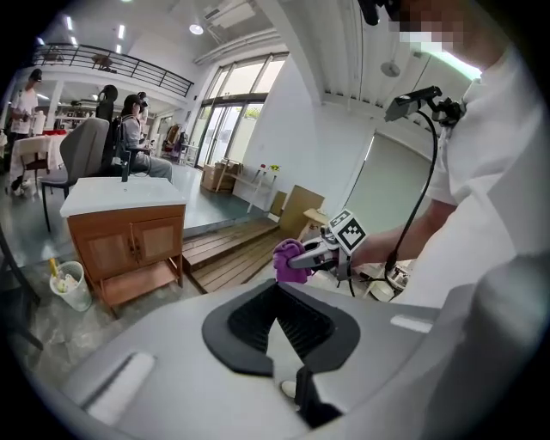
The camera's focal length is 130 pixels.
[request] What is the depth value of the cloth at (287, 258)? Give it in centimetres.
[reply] 30.5
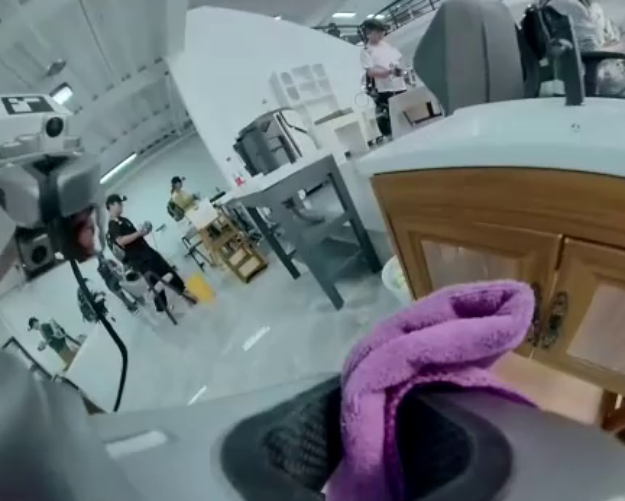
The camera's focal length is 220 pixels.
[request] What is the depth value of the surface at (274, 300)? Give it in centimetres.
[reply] 174.9
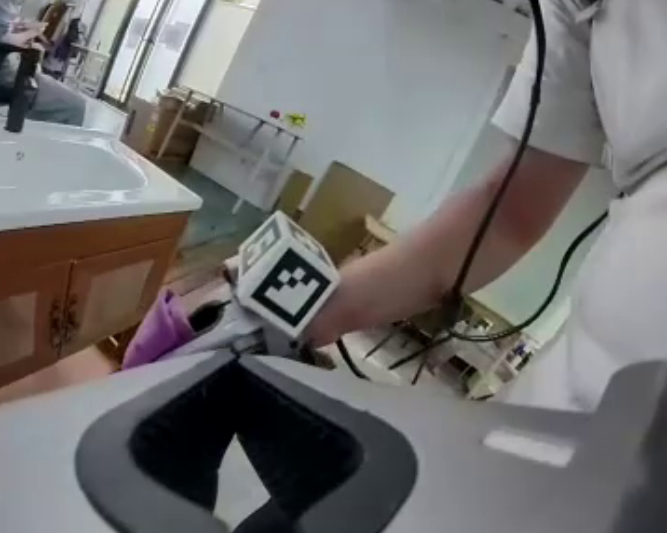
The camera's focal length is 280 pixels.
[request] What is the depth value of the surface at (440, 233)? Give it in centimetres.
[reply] 30.3
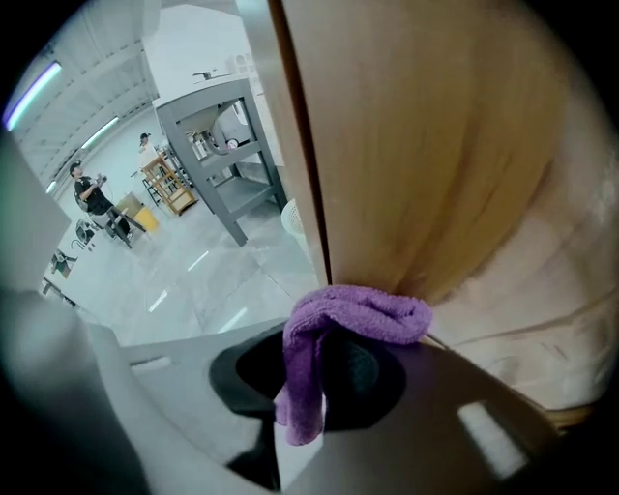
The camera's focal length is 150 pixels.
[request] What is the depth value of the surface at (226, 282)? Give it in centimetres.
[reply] 67.8
